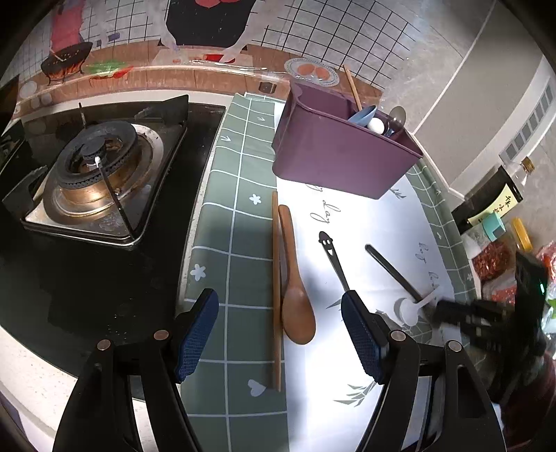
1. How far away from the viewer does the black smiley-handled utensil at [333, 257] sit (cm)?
About 22.5 cm.
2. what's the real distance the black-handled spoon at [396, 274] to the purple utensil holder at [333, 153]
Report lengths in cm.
About 16.9 cm.
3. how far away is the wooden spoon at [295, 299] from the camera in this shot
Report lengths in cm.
About 18.0 cm.
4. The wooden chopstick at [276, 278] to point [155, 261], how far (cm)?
About 10.9 cm.
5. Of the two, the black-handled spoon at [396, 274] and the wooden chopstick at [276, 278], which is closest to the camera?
The wooden chopstick.
